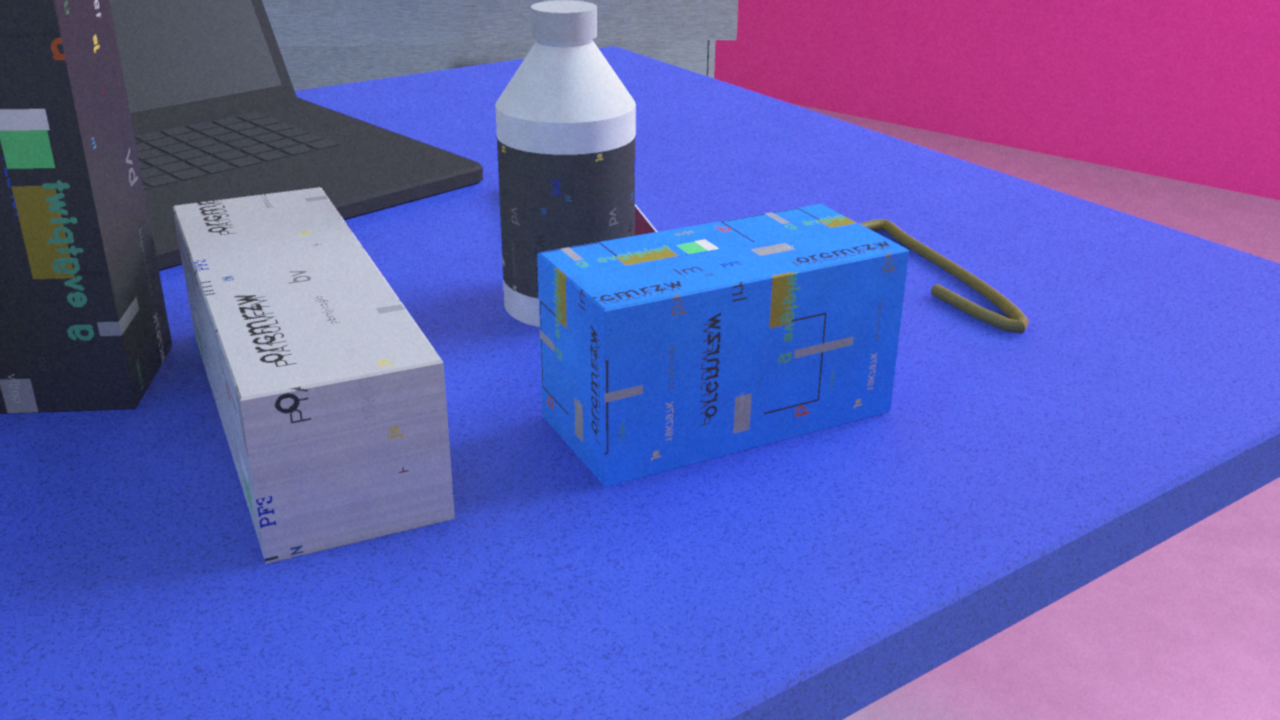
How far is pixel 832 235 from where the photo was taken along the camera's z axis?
0.494 m

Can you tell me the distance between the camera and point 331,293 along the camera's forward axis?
0.460 metres

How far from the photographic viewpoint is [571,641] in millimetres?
381

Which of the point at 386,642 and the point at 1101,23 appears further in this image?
the point at 1101,23

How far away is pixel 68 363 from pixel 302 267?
0.358 feet

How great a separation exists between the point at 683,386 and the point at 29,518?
0.244 m

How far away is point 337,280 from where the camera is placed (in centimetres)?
47.2

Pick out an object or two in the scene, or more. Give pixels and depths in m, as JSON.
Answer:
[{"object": "box", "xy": [314, 374], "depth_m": 0.401}]

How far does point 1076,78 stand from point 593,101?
9.847ft

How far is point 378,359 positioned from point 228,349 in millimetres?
53

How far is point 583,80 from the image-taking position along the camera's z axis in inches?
21.44

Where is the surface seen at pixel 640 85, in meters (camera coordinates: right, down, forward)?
(0.000, -0.231, 1.018)

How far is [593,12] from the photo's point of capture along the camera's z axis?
1.787ft

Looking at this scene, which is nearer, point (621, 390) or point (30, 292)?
point (621, 390)

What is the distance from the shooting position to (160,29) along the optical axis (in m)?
0.870

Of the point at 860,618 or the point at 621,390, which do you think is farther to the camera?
the point at 621,390

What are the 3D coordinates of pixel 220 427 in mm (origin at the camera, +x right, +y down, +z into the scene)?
(-173, 28, 498)

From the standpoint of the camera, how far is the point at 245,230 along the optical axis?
52.0 cm
